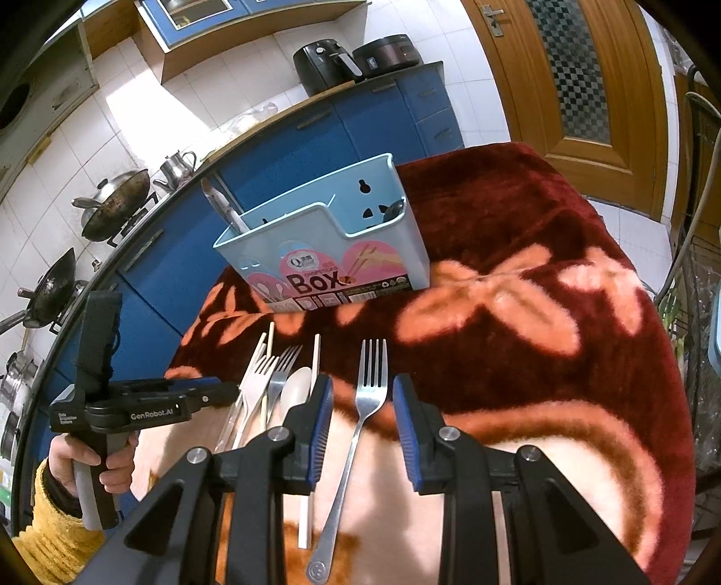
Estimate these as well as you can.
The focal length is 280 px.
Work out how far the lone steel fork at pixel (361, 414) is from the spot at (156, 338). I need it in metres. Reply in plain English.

I get 0.751 m.

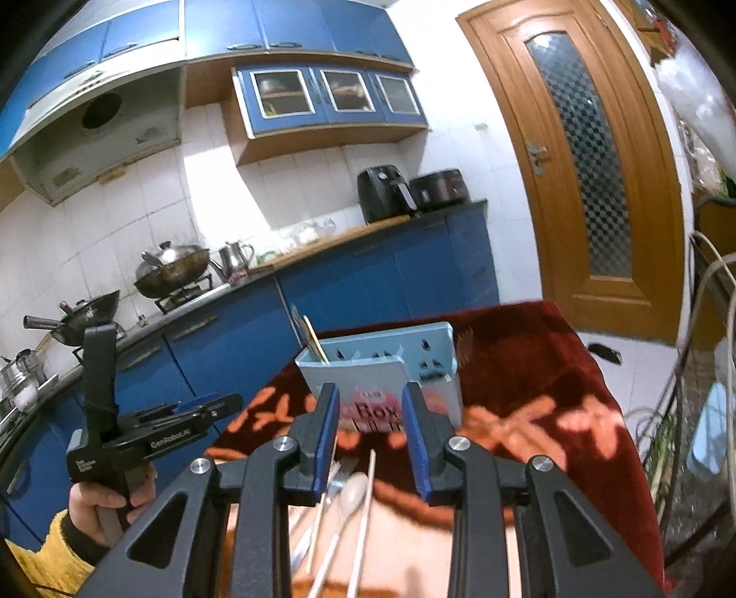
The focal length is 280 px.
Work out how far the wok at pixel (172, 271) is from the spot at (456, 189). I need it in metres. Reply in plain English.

I get 1.378 m.

